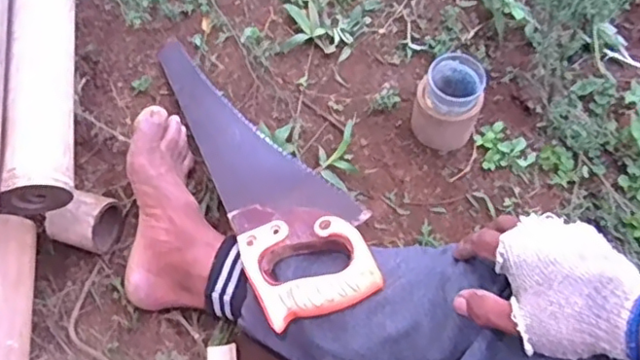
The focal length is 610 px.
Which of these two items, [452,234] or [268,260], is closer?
[268,260]

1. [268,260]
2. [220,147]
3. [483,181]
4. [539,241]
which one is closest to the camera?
[539,241]

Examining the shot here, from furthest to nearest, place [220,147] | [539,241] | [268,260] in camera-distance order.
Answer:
1. [220,147]
2. [268,260]
3. [539,241]

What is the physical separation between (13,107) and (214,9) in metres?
0.34

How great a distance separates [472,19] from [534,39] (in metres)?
0.09

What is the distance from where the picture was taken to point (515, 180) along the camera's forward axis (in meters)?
0.76

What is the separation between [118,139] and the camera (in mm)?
766

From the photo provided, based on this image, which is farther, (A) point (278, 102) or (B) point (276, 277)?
(A) point (278, 102)

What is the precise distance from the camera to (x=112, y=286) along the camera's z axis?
68.4 cm

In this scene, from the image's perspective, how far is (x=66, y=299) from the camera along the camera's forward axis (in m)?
0.68

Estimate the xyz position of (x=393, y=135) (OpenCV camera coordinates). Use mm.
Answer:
(95, -57, 793)

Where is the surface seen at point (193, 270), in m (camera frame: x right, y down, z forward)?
(-0.132, 0.094, 0.633)

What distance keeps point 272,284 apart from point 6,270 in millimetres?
292

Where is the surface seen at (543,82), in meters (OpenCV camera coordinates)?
(0.274, -0.120, 0.749)

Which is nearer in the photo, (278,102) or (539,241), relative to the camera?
(539,241)

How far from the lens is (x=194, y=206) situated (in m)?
0.66

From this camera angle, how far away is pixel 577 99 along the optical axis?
2.623 feet

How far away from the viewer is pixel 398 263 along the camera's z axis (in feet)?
1.86

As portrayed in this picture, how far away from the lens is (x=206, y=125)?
2.361 ft

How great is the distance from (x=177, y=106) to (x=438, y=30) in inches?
14.60

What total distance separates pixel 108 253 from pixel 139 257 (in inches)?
2.66

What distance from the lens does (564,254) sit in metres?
0.47

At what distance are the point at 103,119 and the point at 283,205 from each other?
0.30m
